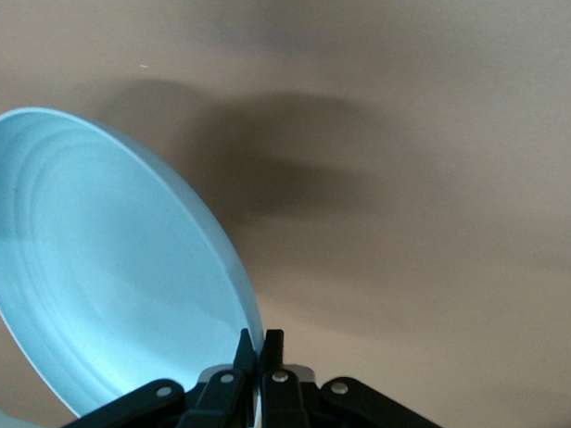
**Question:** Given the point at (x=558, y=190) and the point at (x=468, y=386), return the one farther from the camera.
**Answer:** point at (x=468, y=386)

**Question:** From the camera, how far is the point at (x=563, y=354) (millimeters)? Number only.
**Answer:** 270

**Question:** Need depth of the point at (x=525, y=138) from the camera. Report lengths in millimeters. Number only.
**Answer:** 196

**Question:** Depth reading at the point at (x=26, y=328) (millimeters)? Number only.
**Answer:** 222

